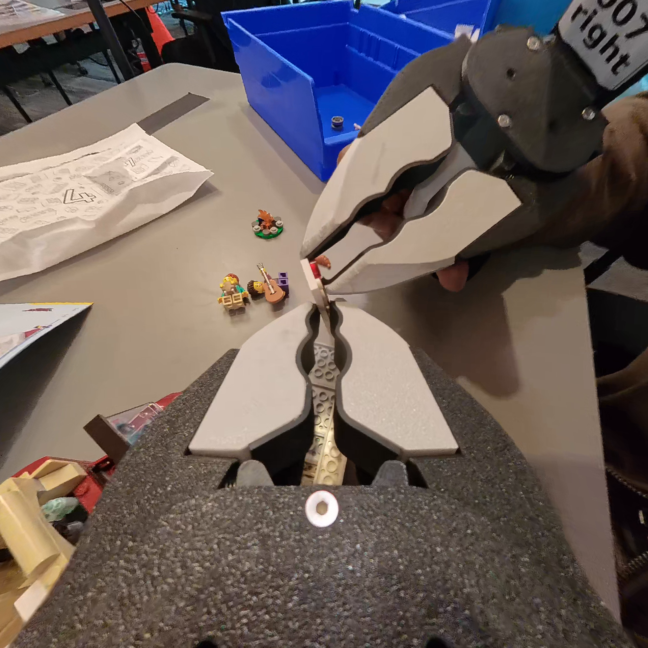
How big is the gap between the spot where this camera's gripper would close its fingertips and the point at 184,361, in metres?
0.130

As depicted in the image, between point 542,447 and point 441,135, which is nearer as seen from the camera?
point 441,135

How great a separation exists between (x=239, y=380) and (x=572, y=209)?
0.925 feet

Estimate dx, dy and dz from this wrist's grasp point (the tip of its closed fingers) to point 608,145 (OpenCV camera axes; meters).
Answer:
(0.206, -0.119, 0.052)

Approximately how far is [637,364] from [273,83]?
0.449 m

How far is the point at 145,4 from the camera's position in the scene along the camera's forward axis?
4.653 feet

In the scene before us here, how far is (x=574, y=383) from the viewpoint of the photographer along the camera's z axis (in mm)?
200

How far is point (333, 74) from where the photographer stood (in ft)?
1.589

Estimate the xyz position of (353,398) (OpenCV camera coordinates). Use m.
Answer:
(0.008, 0.021, 0.076)

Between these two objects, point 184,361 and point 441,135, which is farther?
point 184,361

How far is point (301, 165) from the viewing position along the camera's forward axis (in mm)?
358

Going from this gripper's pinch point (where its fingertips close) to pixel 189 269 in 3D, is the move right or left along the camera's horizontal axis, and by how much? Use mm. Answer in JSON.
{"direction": "left", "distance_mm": 128}

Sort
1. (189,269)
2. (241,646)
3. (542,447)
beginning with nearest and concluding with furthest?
(241,646) < (542,447) < (189,269)

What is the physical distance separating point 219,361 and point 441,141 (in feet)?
0.420

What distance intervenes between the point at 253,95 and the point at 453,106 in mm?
414

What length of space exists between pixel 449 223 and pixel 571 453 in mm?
176

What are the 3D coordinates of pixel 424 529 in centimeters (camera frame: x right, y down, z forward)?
(1.7, 3.5, 4.7)

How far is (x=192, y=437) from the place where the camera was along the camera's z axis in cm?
6.6

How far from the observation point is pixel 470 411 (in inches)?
2.85

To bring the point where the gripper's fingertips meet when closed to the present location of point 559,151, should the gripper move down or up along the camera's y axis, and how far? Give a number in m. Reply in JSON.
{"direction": "up", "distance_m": 0.066}

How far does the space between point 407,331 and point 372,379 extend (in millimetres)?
151

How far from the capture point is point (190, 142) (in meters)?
0.388

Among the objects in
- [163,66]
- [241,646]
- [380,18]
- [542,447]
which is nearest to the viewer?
[241,646]

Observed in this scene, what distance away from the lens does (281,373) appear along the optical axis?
0.278ft

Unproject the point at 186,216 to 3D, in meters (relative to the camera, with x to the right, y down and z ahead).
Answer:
(-0.151, -0.119, 0.300)

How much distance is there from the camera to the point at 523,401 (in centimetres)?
19.3

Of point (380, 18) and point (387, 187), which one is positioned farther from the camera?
point (380, 18)
